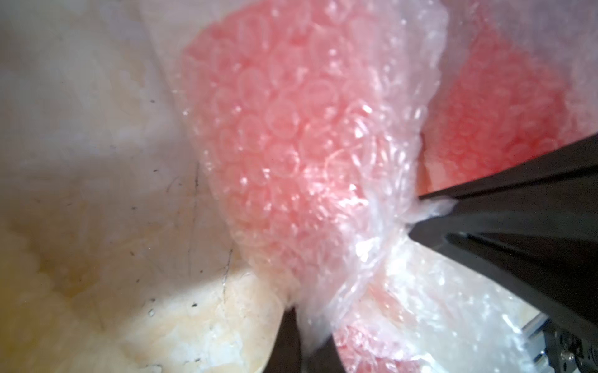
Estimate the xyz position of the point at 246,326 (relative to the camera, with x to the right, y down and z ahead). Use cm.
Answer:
(-3.6, 8.6, 13.4)

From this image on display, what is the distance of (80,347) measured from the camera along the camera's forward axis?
0.11 meters

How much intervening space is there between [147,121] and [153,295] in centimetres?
9.0

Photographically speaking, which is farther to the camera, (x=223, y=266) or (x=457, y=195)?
(x=223, y=266)

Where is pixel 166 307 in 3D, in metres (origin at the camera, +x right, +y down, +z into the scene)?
(-0.078, 0.066, 0.120)

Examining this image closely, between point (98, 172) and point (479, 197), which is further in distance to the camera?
point (98, 172)

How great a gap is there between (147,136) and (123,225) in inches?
1.82

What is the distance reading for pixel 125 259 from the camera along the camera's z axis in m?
0.11

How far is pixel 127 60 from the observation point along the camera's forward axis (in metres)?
0.11

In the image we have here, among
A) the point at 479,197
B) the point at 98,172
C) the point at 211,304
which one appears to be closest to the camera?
the point at 479,197

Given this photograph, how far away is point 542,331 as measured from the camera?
239 mm

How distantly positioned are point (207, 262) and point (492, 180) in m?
0.15

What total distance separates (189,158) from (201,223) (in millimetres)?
36

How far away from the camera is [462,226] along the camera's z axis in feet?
0.30

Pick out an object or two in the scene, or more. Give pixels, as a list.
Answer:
- bubble wrap [323, 162]

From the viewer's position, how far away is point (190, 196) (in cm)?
11.9

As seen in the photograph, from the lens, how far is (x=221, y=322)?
12.9 centimetres

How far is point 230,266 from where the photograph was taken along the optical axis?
129 millimetres
